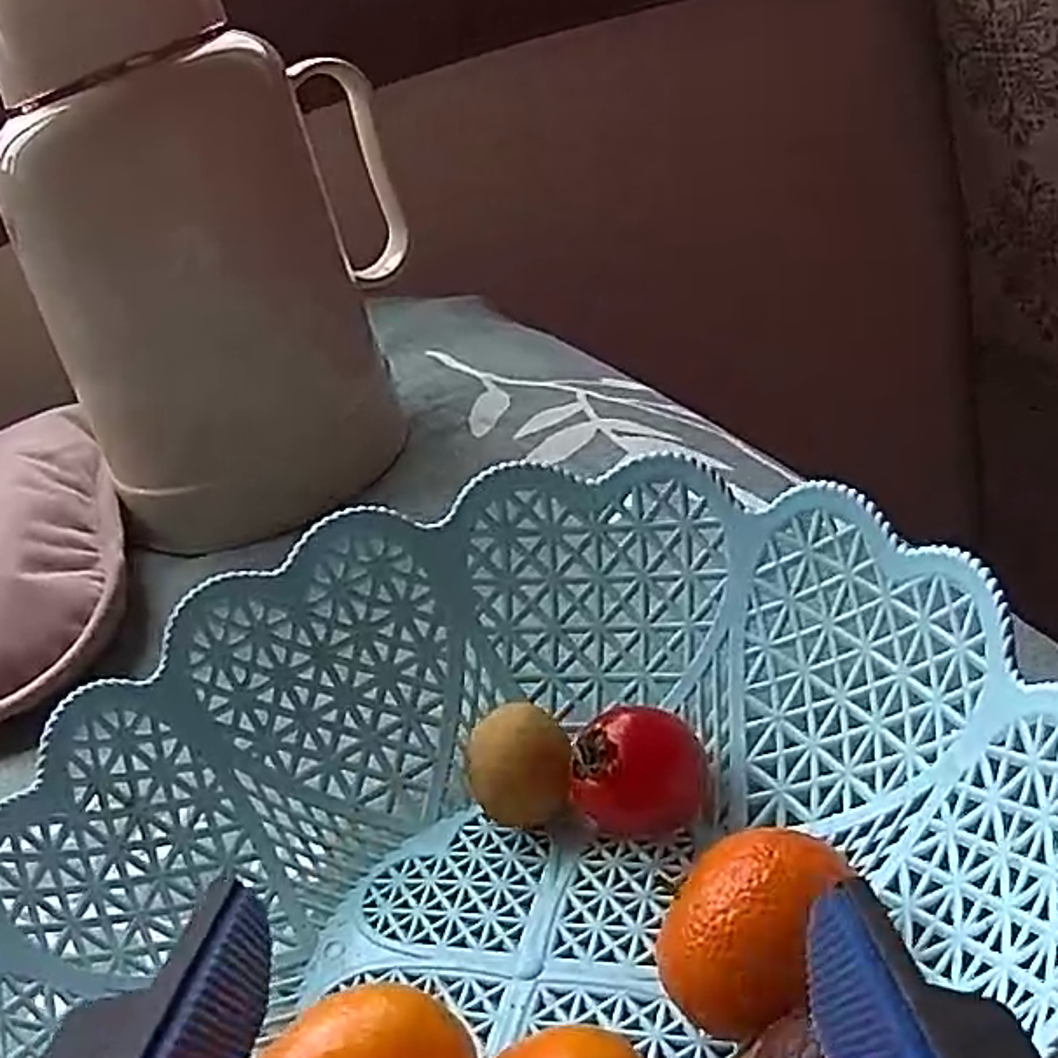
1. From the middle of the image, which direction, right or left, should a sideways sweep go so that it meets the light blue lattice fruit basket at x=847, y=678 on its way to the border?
Right
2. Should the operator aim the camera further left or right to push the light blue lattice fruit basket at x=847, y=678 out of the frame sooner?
Left
